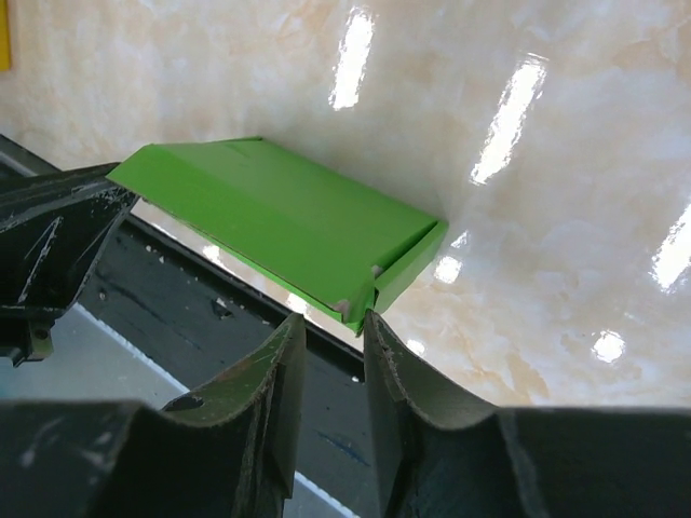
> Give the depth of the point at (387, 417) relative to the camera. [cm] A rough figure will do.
Around 8 cm.
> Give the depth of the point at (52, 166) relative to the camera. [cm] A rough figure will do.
Around 39 cm.
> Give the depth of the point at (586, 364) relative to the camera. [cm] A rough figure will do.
Around 20 cm.
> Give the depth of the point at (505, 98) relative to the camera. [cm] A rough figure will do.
Around 18 cm.
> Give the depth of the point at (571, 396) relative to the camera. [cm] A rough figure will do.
Around 21 cm.
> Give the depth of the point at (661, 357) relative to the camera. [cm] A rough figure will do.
Around 19 cm.
